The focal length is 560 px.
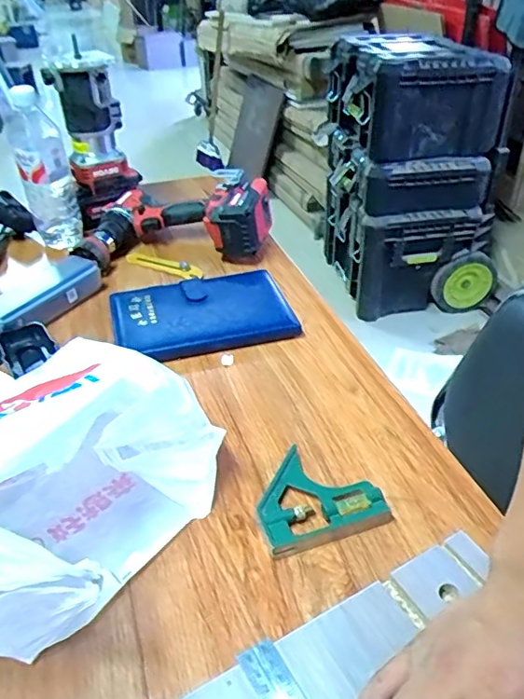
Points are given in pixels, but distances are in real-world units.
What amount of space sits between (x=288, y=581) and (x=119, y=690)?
0.435ft

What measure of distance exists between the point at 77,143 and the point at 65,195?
8.6 cm

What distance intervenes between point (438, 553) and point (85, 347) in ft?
1.098

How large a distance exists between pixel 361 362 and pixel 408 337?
51.42 inches

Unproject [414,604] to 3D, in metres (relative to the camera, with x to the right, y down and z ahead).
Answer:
(0.105, 0.176, 0.385)

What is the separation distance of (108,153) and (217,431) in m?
0.585

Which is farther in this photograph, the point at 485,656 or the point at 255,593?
the point at 255,593

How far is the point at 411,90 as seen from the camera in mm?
1513

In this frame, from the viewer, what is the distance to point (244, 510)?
1.520 feet

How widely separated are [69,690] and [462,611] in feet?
0.831

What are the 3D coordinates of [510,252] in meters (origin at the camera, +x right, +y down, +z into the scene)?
(0.882, -0.346, 1.977)

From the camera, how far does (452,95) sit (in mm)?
1554

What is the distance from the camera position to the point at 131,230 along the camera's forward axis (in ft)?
2.696

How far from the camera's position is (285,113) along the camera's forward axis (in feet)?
8.631

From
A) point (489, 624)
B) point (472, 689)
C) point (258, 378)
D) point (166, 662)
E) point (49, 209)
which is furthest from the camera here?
point (49, 209)

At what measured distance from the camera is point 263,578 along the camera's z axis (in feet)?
1.362

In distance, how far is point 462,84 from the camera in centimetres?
153.7

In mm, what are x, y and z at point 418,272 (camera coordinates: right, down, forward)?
(517, -254, 1843)

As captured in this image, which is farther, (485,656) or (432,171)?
(432,171)

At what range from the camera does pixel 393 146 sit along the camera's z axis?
1.615m

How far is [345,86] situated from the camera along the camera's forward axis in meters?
1.770

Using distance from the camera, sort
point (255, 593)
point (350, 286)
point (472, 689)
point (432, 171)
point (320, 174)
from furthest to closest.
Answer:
point (320, 174) > point (350, 286) > point (432, 171) > point (255, 593) > point (472, 689)
